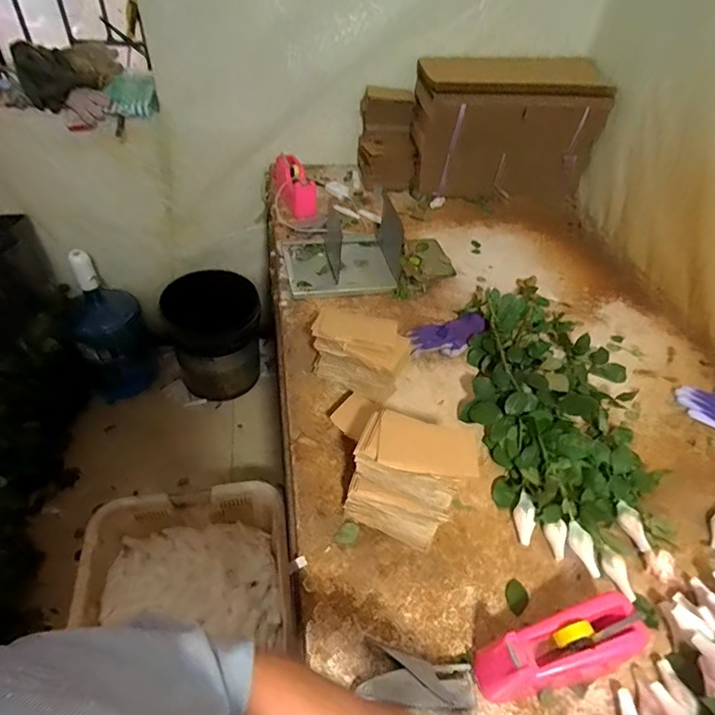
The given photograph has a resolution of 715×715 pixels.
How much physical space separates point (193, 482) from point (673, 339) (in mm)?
1535

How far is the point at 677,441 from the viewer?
3.063 feet

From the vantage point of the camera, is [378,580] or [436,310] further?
[436,310]

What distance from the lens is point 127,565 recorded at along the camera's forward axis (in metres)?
1.235

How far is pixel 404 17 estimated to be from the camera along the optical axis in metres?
1.360

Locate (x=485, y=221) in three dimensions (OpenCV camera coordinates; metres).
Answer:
(0.386, -0.408, 1.441)

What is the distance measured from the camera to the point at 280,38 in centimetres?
139.1

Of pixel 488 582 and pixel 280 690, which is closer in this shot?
pixel 280 690

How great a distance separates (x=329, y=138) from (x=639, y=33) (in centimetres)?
92.8

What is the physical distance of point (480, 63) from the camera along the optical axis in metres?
1.331

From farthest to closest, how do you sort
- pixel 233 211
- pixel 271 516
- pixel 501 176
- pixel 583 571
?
1. pixel 233 211
2. pixel 501 176
3. pixel 271 516
4. pixel 583 571

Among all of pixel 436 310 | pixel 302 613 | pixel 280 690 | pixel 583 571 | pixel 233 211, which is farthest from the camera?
pixel 233 211

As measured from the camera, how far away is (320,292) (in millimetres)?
1141

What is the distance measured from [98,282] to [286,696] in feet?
4.909

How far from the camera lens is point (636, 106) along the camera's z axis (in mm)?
1360

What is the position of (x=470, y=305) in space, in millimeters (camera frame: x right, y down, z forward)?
(279, -130, 1181)

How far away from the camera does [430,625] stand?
0.672m

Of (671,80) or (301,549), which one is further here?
(671,80)

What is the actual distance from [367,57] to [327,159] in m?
0.322

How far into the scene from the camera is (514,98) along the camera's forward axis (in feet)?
4.485

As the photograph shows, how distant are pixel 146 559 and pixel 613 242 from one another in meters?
1.591

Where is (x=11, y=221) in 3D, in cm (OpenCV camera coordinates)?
(-105.0, -41.1, 145.1)

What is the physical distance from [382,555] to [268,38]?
1.425 m
